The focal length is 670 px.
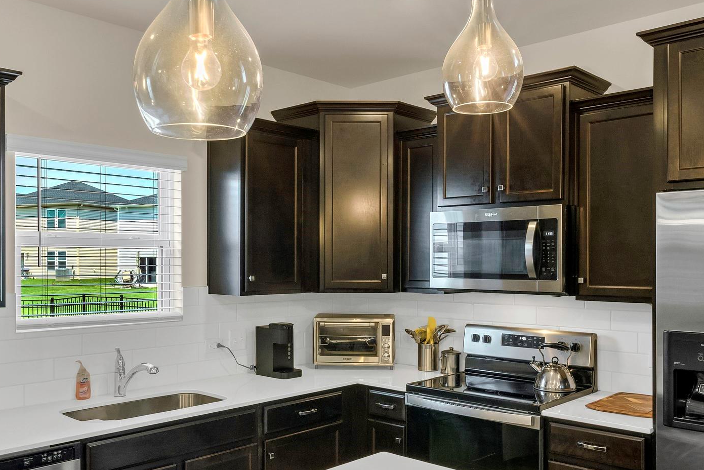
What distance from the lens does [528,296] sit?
12.6 ft

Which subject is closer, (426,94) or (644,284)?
(644,284)

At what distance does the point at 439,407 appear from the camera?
3.42 metres

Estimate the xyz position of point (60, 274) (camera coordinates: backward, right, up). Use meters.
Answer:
(-3.29, -1.46, -0.20)

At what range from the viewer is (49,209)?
3.25 meters

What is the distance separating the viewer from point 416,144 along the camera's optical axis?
396 centimetres

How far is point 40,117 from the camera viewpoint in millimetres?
3150

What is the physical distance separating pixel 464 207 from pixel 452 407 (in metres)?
1.07

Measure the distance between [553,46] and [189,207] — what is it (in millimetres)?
2235

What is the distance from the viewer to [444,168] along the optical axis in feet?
12.3

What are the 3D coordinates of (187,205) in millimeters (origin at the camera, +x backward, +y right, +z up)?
(-3773, -941, 164)

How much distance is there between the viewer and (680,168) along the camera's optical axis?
2670mm

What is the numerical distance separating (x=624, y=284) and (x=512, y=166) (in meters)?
0.80

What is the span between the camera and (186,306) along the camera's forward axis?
147 inches

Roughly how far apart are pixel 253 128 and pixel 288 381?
144 cm

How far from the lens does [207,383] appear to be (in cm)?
367

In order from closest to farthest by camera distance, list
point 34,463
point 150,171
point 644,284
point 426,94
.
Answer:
1. point 34,463
2. point 644,284
3. point 150,171
4. point 426,94

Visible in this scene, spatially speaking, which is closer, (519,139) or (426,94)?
(519,139)

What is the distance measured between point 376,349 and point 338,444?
677 millimetres

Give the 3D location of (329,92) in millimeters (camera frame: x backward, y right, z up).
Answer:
(-4636, -159, 982)

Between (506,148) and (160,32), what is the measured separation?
2.55 metres

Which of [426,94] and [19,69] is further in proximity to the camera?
[426,94]

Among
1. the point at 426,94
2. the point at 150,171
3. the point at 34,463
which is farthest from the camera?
the point at 426,94
